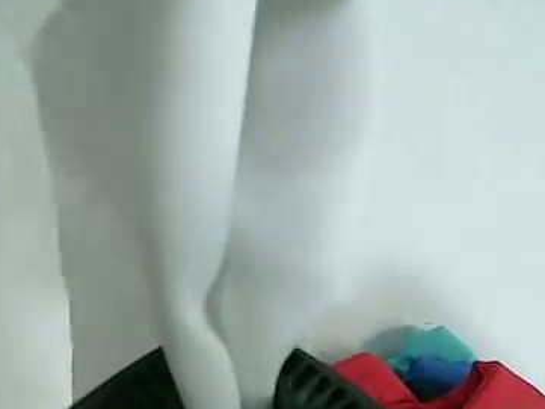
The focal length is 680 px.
Identify the one closer to the camera: point (x=43, y=233) or point (x=434, y=196). -> Closer: point (x=43, y=233)
Determine the distance from point (x=405, y=98) to point (x=43, y=233). -> About 7.4 inches, straight-line.
How far from the camera would you say point (x=474, y=171) is? -> That's 14.2 inches.
Is the camera closer to point (x=405, y=98) than to point (x=399, y=406)? Return a boolean. -> False
